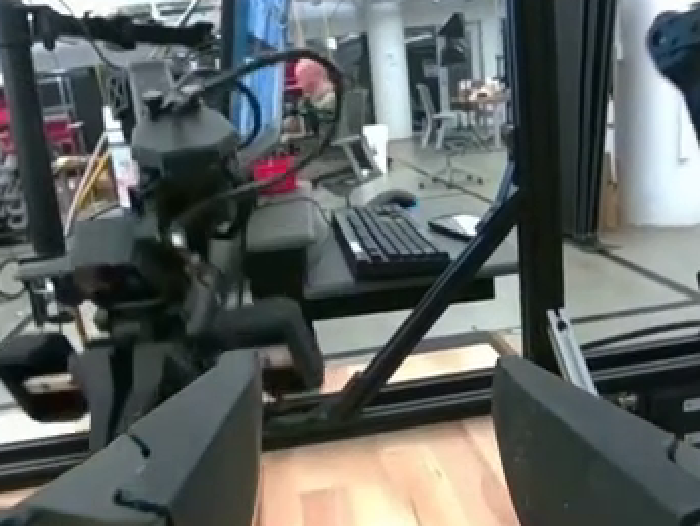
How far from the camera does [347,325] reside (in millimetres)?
1020

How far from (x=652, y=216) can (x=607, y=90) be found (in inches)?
39.16

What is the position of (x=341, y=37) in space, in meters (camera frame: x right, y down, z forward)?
(-0.064, -1.621, 4.744)

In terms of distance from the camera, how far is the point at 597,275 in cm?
340.0

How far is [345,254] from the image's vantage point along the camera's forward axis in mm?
1089

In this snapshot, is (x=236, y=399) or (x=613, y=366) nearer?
(x=236, y=399)

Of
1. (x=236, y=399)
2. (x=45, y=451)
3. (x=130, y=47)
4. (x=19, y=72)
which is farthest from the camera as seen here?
(x=130, y=47)

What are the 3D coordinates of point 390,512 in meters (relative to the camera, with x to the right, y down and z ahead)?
(0.034, 0.212, 0.556)

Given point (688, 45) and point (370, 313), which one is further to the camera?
point (370, 313)

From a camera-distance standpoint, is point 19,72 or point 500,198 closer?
point 500,198

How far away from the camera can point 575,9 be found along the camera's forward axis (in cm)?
341.0

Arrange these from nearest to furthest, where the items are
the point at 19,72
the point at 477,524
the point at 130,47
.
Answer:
the point at 477,524, the point at 19,72, the point at 130,47

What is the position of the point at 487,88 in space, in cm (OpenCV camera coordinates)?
(97.3, -123.7, 471.0)

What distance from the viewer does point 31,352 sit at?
14.72 inches

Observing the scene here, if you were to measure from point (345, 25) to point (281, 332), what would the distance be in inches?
185.78

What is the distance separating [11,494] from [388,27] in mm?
4577

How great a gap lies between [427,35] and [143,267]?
4.764m

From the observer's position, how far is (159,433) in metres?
0.075

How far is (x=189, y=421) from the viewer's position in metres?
0.078

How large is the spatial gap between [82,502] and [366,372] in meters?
0.625

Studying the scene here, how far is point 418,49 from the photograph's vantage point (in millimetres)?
4789

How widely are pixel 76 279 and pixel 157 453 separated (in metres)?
0.301

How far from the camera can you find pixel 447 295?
2.171 ft
